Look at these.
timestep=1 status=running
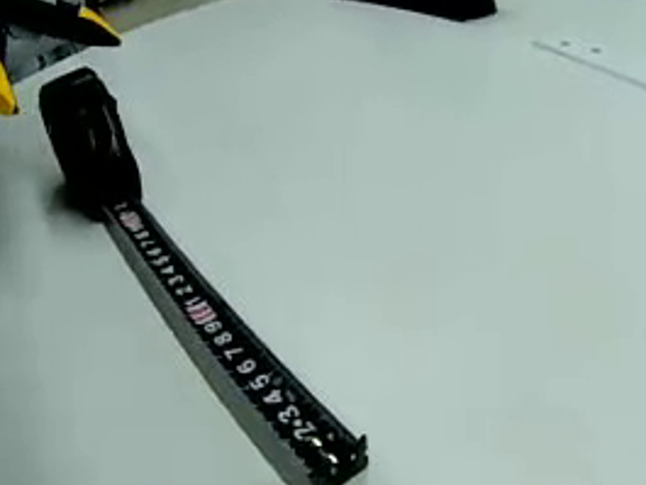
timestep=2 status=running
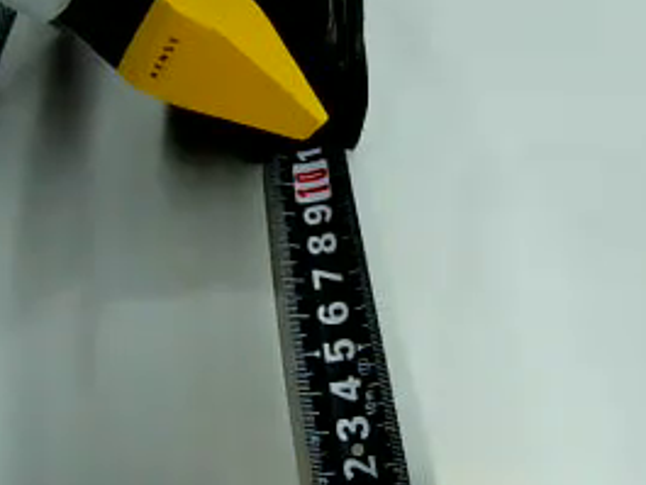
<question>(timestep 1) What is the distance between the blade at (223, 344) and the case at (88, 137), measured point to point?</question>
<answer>approx. 164 mm</answer>
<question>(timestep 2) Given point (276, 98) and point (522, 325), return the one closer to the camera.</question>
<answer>point (276, 98)</answer>
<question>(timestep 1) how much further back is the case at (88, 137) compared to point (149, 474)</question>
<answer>approx. 106 mm</answer>
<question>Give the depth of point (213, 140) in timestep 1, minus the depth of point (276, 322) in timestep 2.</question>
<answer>220 mm</answer>
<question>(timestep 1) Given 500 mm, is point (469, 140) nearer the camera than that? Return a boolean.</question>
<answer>true</answer>
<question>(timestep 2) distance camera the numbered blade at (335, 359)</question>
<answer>approx. 119 mm</answer>
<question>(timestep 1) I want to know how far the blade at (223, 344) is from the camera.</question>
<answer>approx. 218 mm</answer>
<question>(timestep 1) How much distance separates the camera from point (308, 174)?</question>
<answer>approx. 321 mm</answer>
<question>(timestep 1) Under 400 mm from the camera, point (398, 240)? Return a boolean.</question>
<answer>true</answer>
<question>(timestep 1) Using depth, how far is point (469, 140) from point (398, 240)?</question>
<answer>approx. 112 mm</answer>
